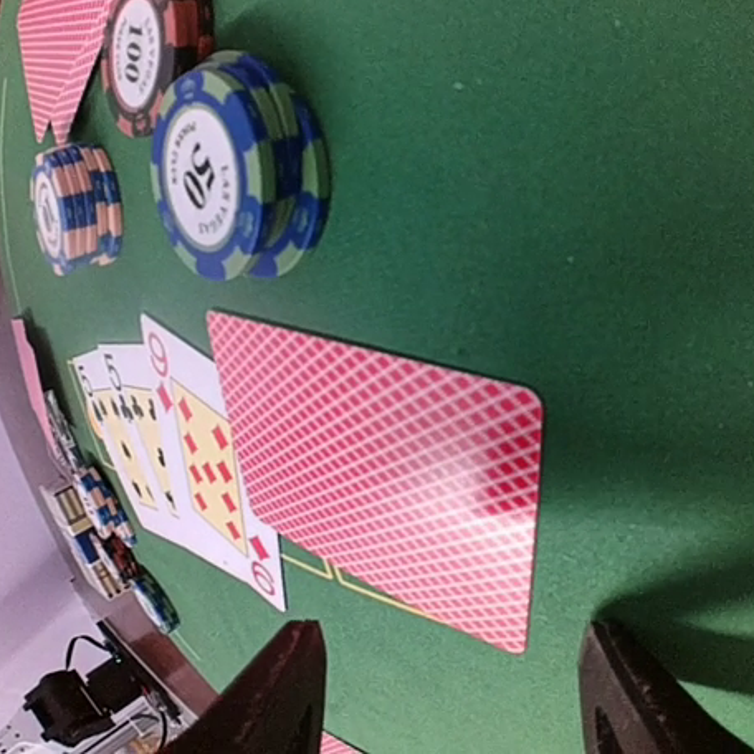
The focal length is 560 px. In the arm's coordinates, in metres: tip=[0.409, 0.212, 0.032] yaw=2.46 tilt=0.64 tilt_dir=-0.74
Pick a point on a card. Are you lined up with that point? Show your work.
Card: at (224, 531)
Where the gripper would land if lowered straight down: (499, 602)
Gap right in the image ≈ -0.105 m
Gap up in the image ≈ -0.032 m (as if seen from straight overhead; perspective puts the point's pixel above the landing spot)
Image right, in the arm's axes = (cos(yaw), sin(yaw)) = (cos(2.46), sin(2.46)) = (-0.777, 0.630)
Image up, in the arm's axes = (-sin(yaw), cos(yaw)) = (-0.630, -0.777)
Move = gap right × image right + gap up × image up = -0.105 × (-0.777, 0.630) + (-0.032) × (-0.630, -0.777) = (0.102, -0.041) m
Target = tip + move = (0.409, 0.212) + (0.102, -0.041) = (0.511, 0.171) m
Distance to move = √(0.102² + (-0.041)²) = 0.110 m
Lined up (within 0.02 m)? 0.110 ≥ 0.02, so no
